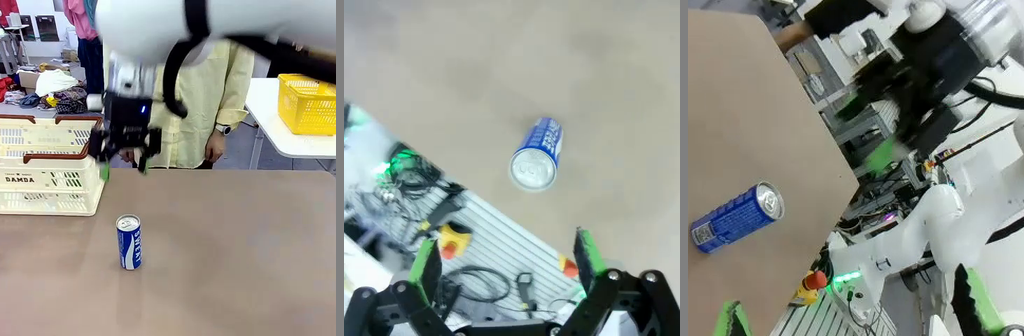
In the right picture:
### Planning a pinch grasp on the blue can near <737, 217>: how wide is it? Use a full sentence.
A gripper closing on the blue can near <737, 217> needs an opening of about 4.9 cm.

